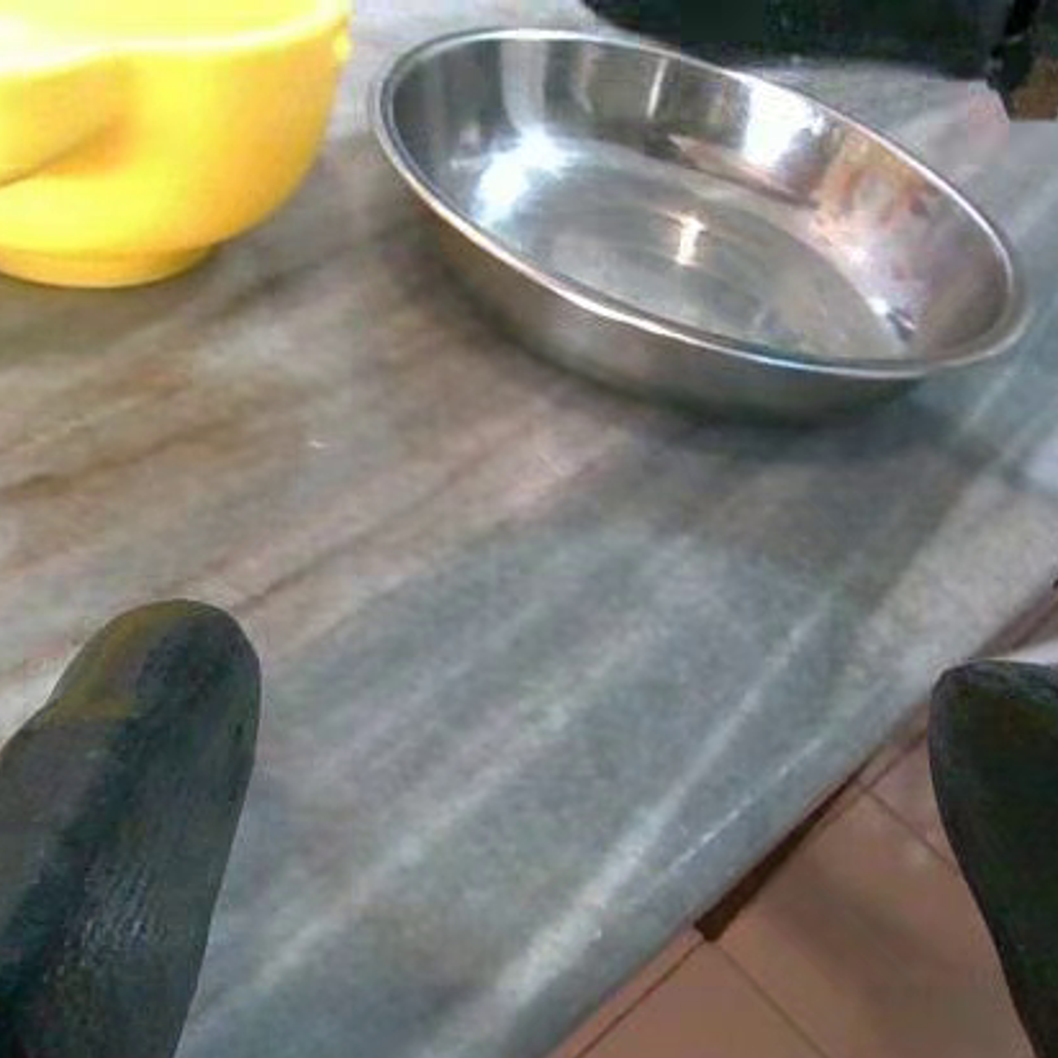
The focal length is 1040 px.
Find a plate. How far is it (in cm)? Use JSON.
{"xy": [699, 222], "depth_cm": 28.5}
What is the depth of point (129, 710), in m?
0.08
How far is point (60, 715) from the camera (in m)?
0.08
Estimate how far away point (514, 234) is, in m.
0.25
